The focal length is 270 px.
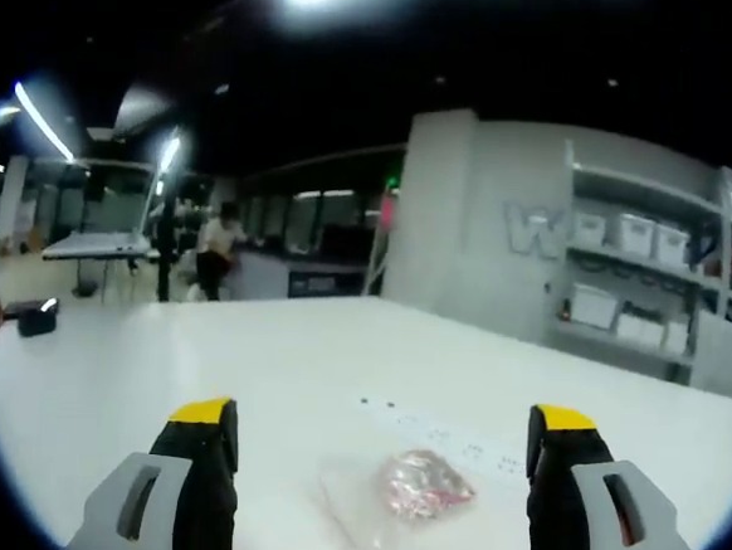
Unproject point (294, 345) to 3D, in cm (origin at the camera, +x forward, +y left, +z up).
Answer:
(45.0, 12.6, -12.4)

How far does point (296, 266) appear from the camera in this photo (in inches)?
85.67

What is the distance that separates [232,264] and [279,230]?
190.1 cm

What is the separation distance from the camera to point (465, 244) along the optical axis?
2659 mm

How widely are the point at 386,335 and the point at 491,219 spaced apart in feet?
7.84

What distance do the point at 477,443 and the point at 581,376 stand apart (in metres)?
0.43

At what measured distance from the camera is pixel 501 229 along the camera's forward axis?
2.45m

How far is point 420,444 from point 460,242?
254.8cm

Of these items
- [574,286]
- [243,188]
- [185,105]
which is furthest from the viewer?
[243,188]

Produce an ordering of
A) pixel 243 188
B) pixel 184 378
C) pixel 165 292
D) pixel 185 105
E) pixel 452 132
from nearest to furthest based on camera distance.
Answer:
pixel 184 378 < pixel 185 105 < pixel 165 292 < pixel 452 132 < pixel 243 188

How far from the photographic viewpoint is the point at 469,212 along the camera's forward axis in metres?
2.64

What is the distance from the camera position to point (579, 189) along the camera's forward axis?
1.72 m

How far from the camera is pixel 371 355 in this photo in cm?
47.2

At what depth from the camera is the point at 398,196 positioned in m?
2.91

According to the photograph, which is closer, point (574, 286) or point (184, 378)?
point (184, 378)

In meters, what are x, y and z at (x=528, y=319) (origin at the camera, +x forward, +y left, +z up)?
(2.074, -1.475, -0.393)

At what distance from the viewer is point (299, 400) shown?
0.28m

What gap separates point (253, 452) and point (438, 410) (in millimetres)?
232

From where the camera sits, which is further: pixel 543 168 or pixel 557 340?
pixel 543 168

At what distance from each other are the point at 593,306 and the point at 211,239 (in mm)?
3724

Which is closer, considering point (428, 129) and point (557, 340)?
point (557, 340)

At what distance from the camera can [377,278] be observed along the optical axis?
9.640 ft

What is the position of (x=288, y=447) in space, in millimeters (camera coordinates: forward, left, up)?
(201, 73, -157)
